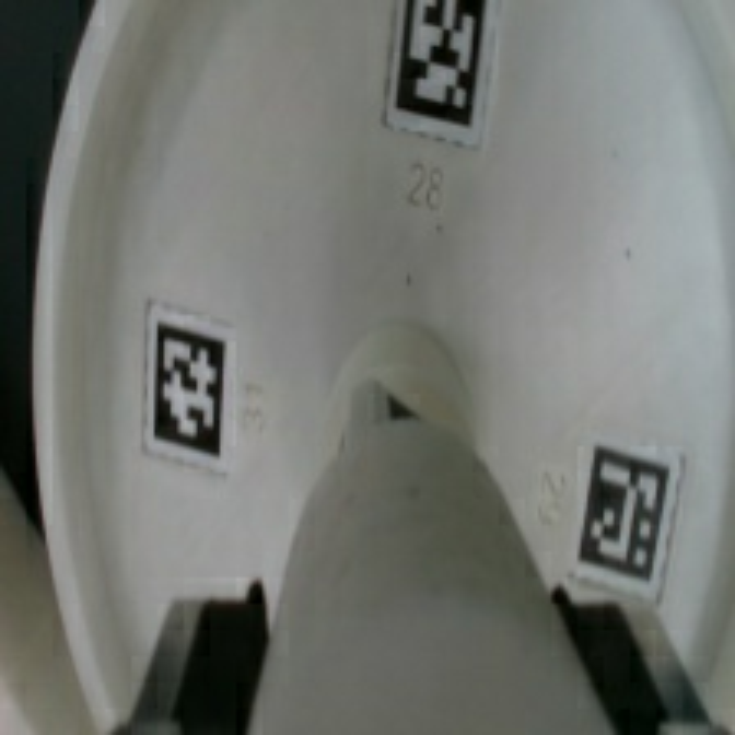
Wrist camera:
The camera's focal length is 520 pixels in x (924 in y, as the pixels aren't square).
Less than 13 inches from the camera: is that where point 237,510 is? yes
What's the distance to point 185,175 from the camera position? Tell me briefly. Point 185,175 sits about 5.6 inches away.
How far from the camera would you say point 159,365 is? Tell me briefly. 5.9 inches from the camera.
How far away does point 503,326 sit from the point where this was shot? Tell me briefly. Point 503,326 sits about 5.5 inches away.
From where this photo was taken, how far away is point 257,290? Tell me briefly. Its depth is about 5.7 inches.
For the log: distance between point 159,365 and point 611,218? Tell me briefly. approx 4.9 inches
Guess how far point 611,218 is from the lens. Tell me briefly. Roughly 5.2 inches.
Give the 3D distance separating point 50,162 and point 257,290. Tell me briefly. The distance is about 2.5 inches.
